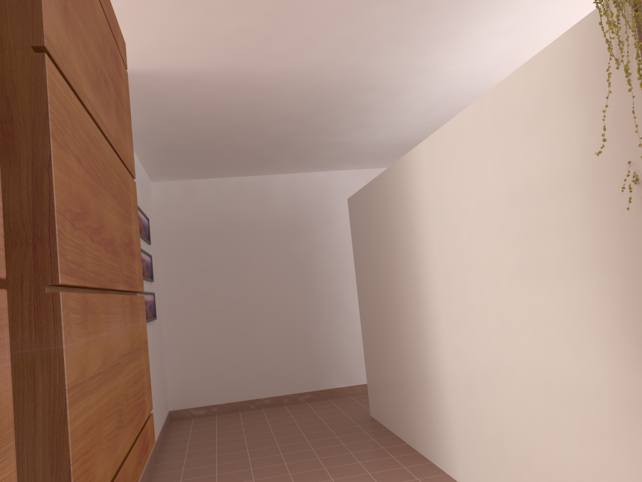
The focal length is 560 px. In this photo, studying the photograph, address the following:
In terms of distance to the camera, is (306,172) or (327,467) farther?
(306,172)

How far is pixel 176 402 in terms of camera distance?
5.75 meters

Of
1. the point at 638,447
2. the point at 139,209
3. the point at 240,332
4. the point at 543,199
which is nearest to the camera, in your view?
the point at 638,447

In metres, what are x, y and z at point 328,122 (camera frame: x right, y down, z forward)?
(0.06, -0.95, 4.42)

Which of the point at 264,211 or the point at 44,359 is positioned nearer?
the point at 44,359

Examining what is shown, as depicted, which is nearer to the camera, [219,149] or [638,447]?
[638,447]

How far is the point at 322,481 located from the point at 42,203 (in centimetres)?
314

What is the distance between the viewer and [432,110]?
441 cm

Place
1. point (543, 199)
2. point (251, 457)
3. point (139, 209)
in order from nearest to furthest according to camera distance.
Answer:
point (543, 199)
point (251, 457)
point (139, 209)

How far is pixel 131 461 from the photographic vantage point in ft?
3.90

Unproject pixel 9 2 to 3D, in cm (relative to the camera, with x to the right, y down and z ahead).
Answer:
(-44, -34, 79)

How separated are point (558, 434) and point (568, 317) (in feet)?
1.63

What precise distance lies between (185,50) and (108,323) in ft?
7.20

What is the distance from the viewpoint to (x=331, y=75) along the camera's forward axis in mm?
3461

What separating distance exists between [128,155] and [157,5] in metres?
1.21

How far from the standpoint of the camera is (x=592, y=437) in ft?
6.55

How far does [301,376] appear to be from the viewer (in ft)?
19.7

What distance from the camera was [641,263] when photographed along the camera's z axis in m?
1.70

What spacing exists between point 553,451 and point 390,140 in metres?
3.48

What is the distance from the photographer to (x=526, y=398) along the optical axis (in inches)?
94.9

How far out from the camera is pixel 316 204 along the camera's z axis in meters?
6.24

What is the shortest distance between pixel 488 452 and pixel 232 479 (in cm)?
175

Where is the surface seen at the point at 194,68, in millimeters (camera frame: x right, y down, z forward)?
(-717, -975, 3140)
